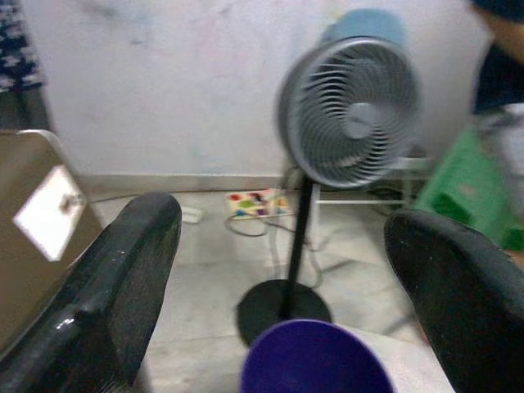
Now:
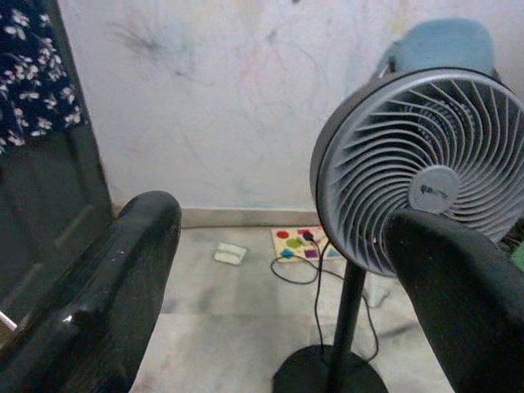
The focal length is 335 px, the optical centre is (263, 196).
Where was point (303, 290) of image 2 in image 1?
[256, 241]
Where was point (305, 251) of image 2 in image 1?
[256, 210]
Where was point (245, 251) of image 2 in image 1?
[202, 212]
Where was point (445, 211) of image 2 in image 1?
[366, 136]
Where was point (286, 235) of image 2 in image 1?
[237, 197]
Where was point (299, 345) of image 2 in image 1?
[256, 281]
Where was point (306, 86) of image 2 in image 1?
[255, 60]
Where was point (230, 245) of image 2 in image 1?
[187, 207]
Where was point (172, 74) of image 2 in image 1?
[129, 42]
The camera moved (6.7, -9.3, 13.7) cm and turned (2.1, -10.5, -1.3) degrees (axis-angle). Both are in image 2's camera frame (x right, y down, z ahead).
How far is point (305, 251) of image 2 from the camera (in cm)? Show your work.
Match in image 1: (256, 210)
Lens distortion: small
Corrected for the turn = (256, 210) rotated by (-2.1, 10.5, 1.3) degrees = (317, 223)
Disparity in y = 223 - 251 = -28 px
Pixels from centre = 223 - 196 = 27 px
Depth = (focal length * move down - pixels from centre * move ahead) / disparity = (335 * (-9.3) - 27 * 13.7) / (-28) = (-3115.5 - 369.9) / (-28) = -3485.4 / (-28) = 124.5 cm
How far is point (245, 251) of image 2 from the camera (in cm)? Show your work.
Match in image 1: (202, 212)
Lens distortion: small
Corrected for the turn = (202, 212) rotated by (-2.1, 10.5, 1.3) degrees = (264, 223)
Disparity in y = 223 - 251 = -28 px
Pixels from centre = 223 - 196 = 27 px
Depth = (focal length * move down - pixels from centre * move ahead) / disparity = (335 * (-9.3) - 27 * 13.7) / (-28) = (-3115.5 - 369.9) / (-28) = -3485.4 / (-28) = 124.5 cm
